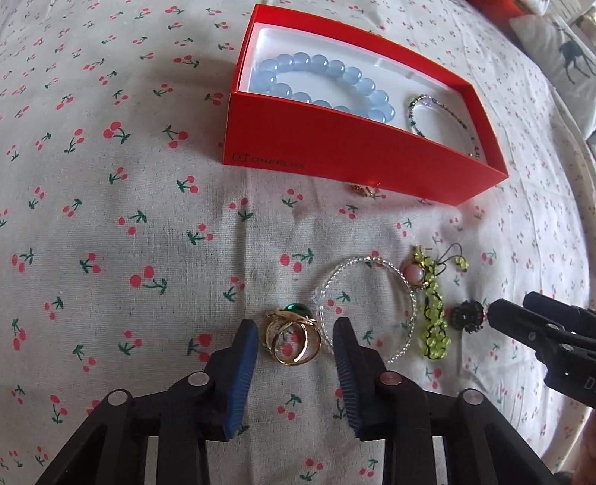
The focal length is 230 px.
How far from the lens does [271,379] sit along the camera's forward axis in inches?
4.88

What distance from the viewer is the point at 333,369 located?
13.5 centimetres

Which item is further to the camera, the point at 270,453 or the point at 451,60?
the point at 451,60

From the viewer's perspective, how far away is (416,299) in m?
0.160

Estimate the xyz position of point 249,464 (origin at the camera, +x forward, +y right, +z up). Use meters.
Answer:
(0.105, -0.025, -0.107)

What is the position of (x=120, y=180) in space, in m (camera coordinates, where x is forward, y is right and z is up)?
(0.120, -0.095, 0.037)

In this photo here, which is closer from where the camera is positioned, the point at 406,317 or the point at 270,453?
the point at 270,453

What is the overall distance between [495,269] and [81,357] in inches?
11.42

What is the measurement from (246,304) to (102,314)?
0.245 ft

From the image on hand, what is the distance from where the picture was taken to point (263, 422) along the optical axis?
115mm

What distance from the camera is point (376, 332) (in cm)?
14.8

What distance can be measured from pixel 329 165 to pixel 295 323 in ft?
0.289

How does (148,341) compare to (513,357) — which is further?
(513,357)

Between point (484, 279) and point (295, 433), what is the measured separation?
0.576 feet

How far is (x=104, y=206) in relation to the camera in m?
0.115

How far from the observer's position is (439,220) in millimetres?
182

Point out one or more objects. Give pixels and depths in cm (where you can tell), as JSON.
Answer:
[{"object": "clear bead bracelet", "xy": [367, 309]}, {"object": "green bead charm", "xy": [432, 309], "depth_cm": 15.8}, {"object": "red box", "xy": [335, 149], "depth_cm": 13.5}, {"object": "deer-print pillow", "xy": [570, 63]}, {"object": "blue bead bracelet", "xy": [320, 82]}, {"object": "green stone", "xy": [298, 308], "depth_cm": 13.9}]

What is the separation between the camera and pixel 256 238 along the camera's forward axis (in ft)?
0.457
